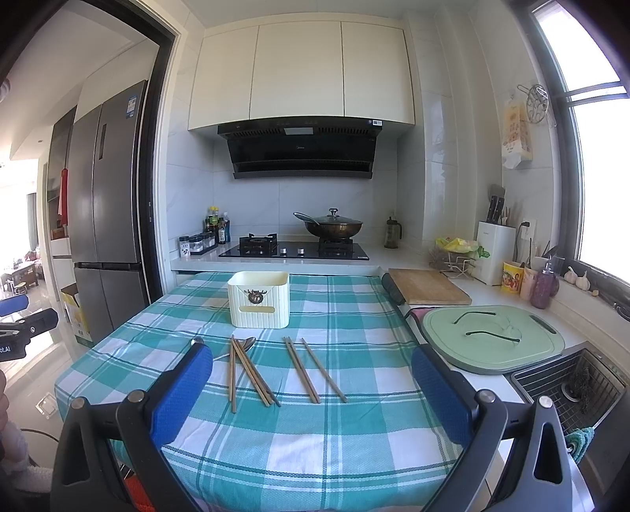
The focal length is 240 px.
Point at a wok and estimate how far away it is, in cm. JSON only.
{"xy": [331, 226], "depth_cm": 119.8}
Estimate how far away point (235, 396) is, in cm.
39.3
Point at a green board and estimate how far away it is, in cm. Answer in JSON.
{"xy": [475, 338], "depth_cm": 42.1}
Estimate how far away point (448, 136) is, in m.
0.932
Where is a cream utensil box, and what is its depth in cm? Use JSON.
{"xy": [259, 295], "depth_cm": 61.6}
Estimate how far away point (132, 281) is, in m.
1.093
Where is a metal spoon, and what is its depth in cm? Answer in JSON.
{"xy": [248, 344], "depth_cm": 54.0}
